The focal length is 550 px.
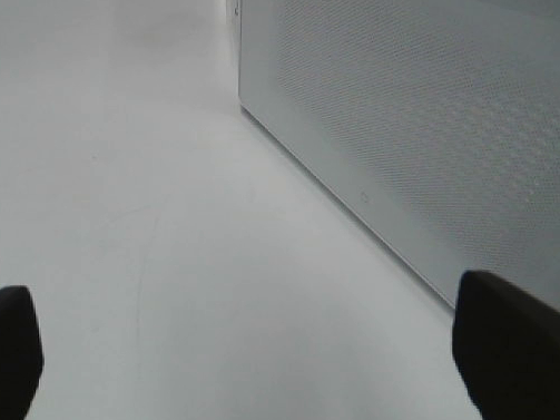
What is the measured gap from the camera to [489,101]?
11.95 inches

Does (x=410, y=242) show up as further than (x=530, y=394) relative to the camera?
Yes

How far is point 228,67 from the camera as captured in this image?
1.953 ft

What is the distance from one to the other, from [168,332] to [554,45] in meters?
0.29

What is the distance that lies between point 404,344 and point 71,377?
232 mm

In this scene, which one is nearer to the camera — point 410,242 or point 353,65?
point 353,65

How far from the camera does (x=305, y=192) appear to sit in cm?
48.7

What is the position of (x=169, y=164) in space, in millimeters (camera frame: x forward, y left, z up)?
(498, 101, 42)

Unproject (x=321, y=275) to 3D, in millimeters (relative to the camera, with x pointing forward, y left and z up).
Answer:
(432, -32, -51)

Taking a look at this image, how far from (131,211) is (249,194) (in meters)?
0.10

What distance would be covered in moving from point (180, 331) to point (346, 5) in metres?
0.25

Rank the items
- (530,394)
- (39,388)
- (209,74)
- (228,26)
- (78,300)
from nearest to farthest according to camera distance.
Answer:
1. (530,394)
2. (39,388)
3. (78,300)
4. (209,74)
5. (228,26)

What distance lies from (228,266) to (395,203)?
0.14 metres

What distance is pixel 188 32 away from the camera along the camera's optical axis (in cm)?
63.3

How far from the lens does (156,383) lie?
0.37m

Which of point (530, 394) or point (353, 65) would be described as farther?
point (353, 65)

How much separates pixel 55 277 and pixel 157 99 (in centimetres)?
22.2

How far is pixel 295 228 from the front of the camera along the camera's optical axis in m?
0.46

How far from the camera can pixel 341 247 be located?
0.45 meters

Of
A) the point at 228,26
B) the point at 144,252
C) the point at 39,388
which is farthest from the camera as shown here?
the point at 228,26

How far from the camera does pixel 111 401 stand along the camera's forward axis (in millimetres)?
358

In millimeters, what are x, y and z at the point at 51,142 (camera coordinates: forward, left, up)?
(507, 214, 64)

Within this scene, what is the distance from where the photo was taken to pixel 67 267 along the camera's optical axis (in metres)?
0.42
